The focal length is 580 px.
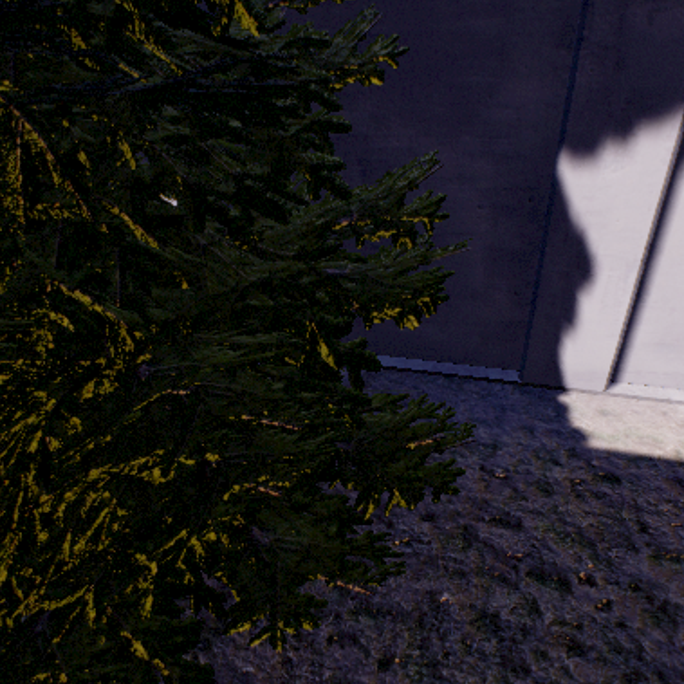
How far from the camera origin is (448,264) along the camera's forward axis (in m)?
6.79

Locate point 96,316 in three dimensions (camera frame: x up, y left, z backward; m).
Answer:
(0.12, 1.26, -2.96)

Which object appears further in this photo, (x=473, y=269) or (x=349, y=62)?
(x=473, y=269)

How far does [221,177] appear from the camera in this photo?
157 inches

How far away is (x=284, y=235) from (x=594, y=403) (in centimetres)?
432

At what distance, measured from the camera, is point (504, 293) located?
677 centimetres

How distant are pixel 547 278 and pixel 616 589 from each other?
317 cm

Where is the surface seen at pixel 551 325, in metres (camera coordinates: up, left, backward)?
(0.14, -2.32, -6.58)

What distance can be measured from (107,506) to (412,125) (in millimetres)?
4759

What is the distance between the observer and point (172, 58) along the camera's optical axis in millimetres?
3291

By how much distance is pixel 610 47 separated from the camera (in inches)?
205

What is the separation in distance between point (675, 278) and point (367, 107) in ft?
11.8

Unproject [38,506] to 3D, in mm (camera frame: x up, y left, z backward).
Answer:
(-1002, 1842, -3342)

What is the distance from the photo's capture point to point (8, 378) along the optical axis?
284cm

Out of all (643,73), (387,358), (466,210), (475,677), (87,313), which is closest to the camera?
(87,313)

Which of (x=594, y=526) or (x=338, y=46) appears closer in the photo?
(x=338, y=46)

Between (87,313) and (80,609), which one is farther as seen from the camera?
(80,609)

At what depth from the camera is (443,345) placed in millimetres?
7355

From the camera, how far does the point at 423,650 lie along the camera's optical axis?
4254 mm

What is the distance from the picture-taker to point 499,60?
5.65 meters

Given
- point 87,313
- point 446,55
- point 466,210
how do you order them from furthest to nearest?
1. point 466,210
2. point 446,55
3. point 87,313

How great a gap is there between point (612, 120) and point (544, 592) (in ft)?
13.6

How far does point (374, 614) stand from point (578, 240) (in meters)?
4.13
